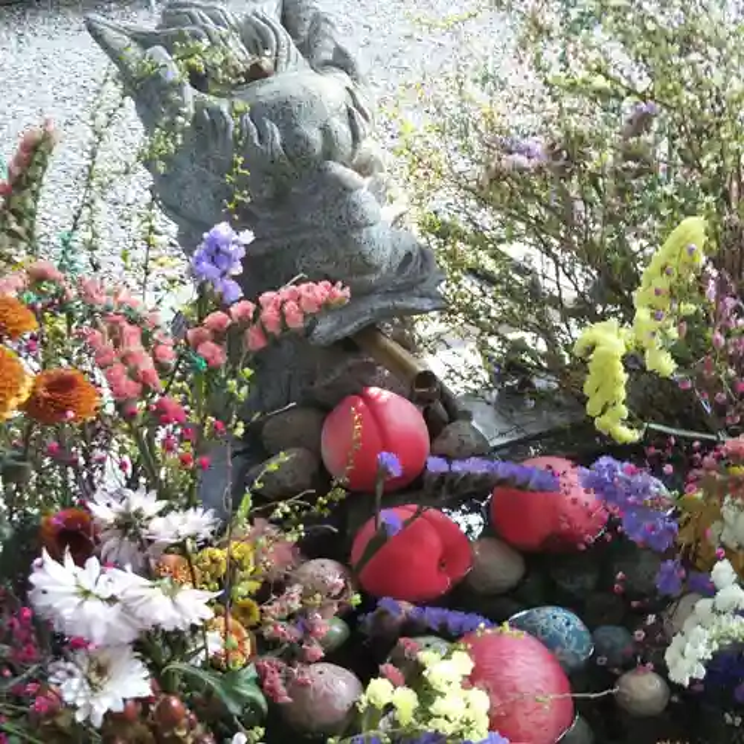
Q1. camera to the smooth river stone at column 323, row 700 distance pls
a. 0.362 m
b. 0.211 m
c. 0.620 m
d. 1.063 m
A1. d

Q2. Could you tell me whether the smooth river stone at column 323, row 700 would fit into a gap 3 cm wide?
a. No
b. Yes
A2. a

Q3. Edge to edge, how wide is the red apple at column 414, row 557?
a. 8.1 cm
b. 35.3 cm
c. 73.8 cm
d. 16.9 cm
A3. a

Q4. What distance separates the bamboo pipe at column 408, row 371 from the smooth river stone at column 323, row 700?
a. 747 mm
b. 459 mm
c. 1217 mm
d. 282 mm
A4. d

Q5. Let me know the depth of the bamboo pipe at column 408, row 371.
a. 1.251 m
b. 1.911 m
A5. a

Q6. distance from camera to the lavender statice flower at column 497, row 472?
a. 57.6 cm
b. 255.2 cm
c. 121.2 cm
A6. c

